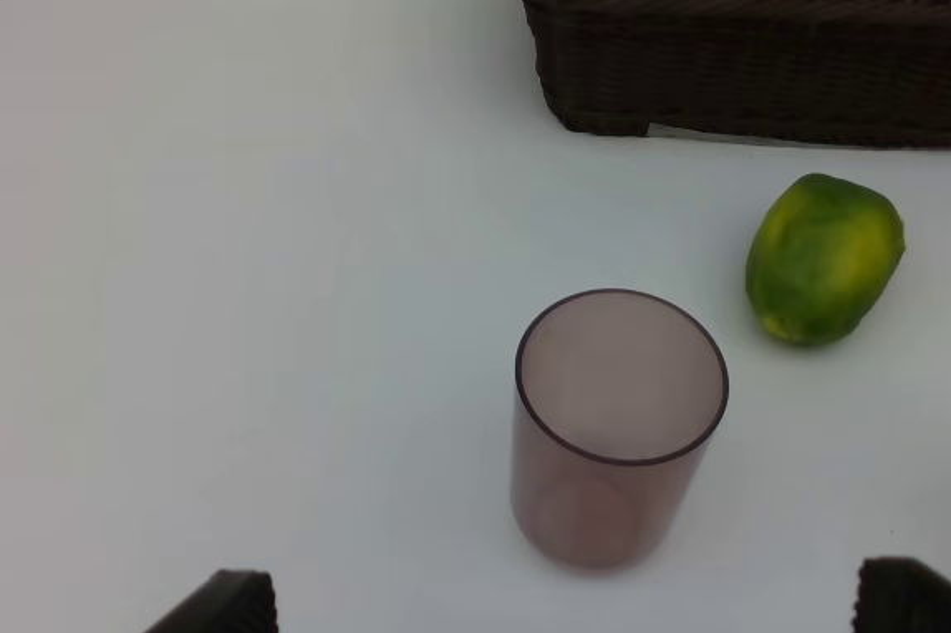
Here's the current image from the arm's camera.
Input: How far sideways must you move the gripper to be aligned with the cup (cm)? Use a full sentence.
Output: Compared with the fingertips, the cup sits off to the side by 2.8cm right.
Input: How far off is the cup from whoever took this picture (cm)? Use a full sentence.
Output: Measured from the camera, the cup is 38.4cm away.
